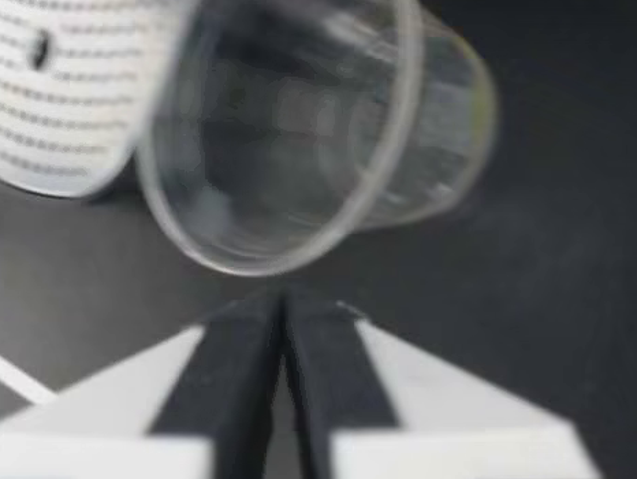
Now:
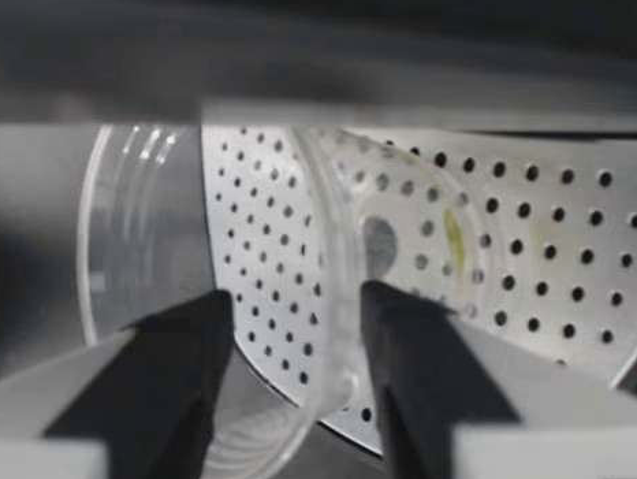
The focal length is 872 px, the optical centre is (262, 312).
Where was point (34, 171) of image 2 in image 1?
out of view
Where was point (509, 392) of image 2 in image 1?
on the gripper
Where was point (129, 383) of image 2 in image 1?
on the gripper
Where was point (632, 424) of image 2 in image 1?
on the gripper
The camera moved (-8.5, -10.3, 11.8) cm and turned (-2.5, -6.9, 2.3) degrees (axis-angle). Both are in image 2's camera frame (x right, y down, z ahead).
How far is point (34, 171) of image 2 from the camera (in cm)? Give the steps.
In image 1: out of view, so can't triangulate
Depth ≈ 47.4 cm
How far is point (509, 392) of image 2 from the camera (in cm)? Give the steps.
In image 1: it moves with the camera, so can't triangulate
Depth ≈ 7.7 cm
